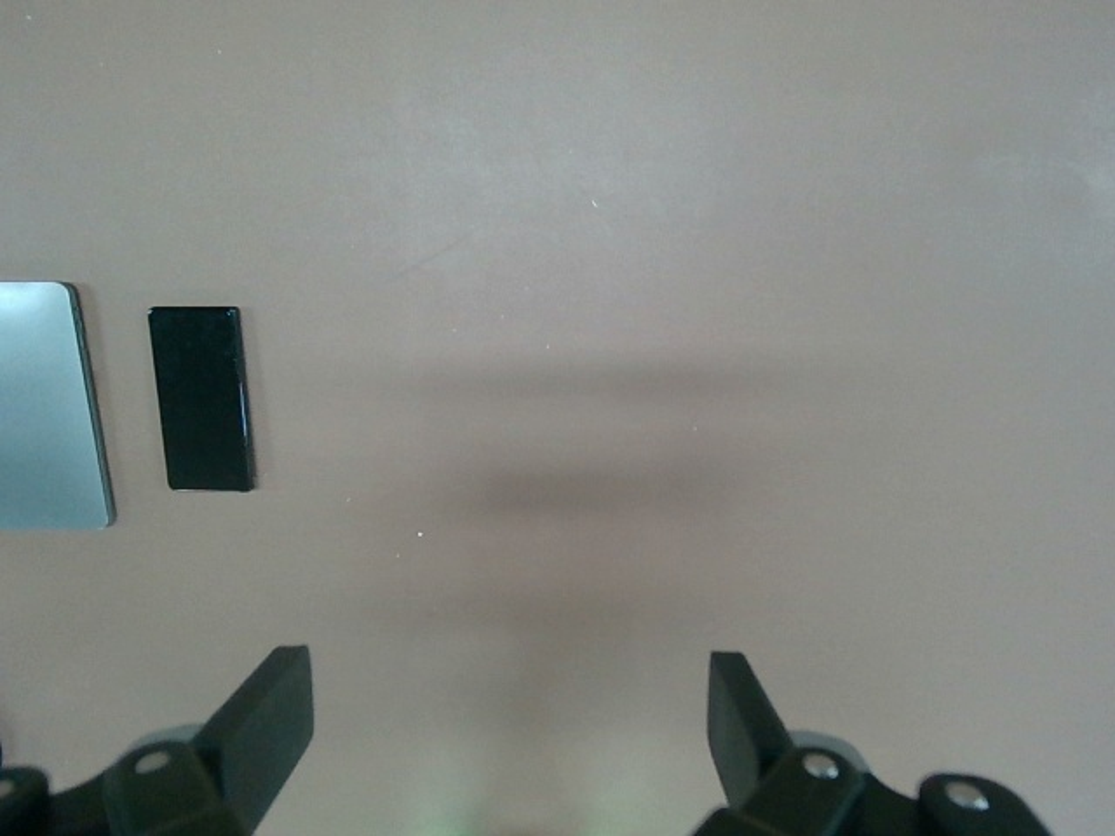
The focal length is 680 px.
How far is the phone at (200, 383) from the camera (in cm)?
58.0
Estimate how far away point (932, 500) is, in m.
0.59
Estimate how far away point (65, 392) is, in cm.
56.1
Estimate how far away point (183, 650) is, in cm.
62.2
